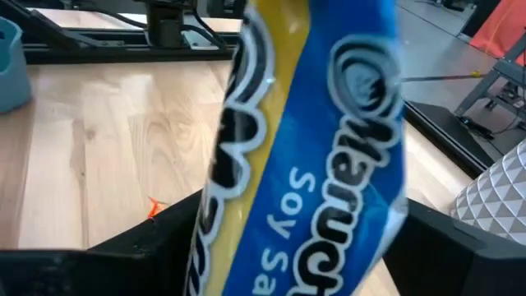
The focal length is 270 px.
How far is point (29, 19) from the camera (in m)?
0.325
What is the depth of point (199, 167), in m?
0.297
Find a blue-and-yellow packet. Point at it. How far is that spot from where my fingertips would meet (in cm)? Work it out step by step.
Where the fingertips would meet: at (290, 195), depth ≈ 10.9 cm
Blue-and-yellow packet: at (304, 210), depth ≈ 6.0 cm
Ahead = object depth - fingertip depth = 6.0 - 10.9 = -4.9 cm
Right of the fingertips ≈ -0.1 cm
Down from the fingertips ≈ -0.5 cm
Distance = √(ahead² + right² + down²) = √((-4.9)² + (-0.1)² + (-0.5)²) = 4.9 cm
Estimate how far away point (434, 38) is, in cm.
391.6
